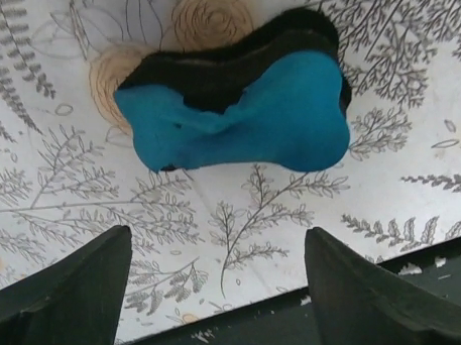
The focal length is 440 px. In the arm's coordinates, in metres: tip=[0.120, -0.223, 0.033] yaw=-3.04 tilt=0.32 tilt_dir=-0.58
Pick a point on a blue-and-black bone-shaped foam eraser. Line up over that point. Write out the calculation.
Blue-and-black bone-shaped foam eraser: pixel (239, 108)
Spot straight below the gripper: (238, 181)
Offset right in the picture ≈ 0.005 m
Offset up in the picture ≈ 0.047 m
Picture right, in the arm's axes = (cos(yaw), sin(yaw)) = (cos(-3.04), sin(-3.04)) = (-0.995, -0.101)
Picture up, in the arm's axes = (-sin(yaw), cos(yaw)) = (0.101, -0.995)
Move = offset right × picture right + offset up × picture up = 0.005 × (-0.995, -0.101) + 0.047 × (0.101, -0.995) = (0.000, -0.047) m
New position = tip + move = (0.120, -0.223) + (0.000, -0.047) = (0.120, -0.270) m
Distance to move = √(0.000² + (-0.047)²) = 0.047 m
Lined up to begin with (within 0.02 m)? 0.047 ≥ 0.02, so no
